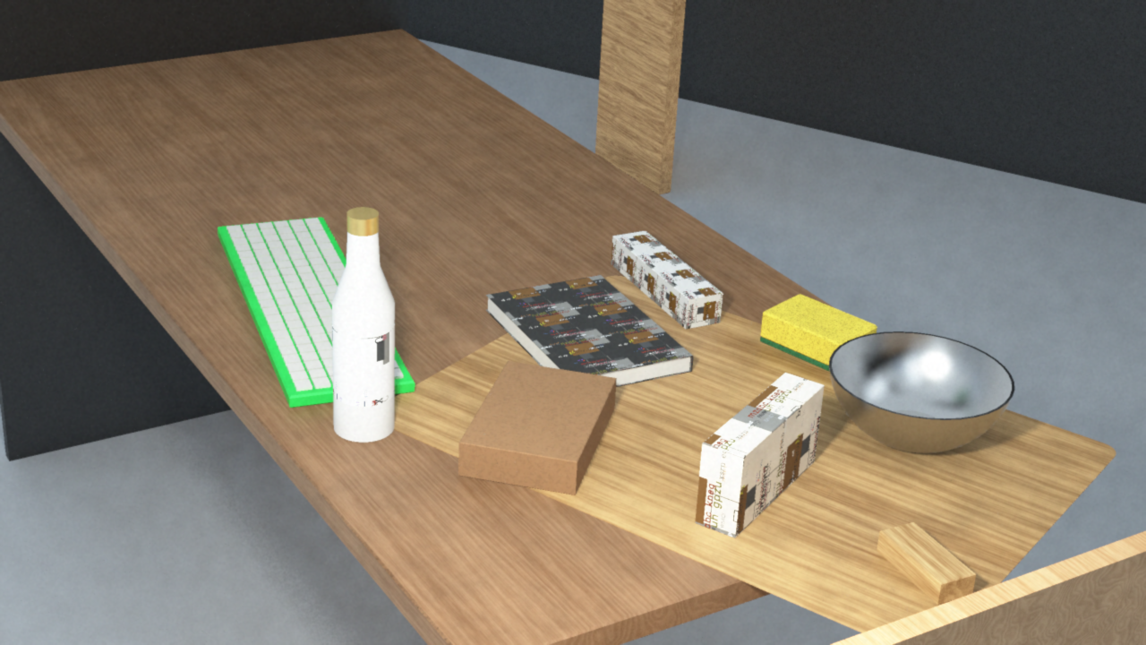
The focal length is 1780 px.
Q: Could you estimate how far the box located at [538, 427] is from the camera?
A: 5.6 feet
Q: Depth of point [804, 266] from the viewer?
A: 12.1 feet
Q: What's the camera depth reading for the book located at [588, 331]?
A: 6.4 feet
Q: Estimate how far from the lens point [326, 160] is.
A: 7.9 feet
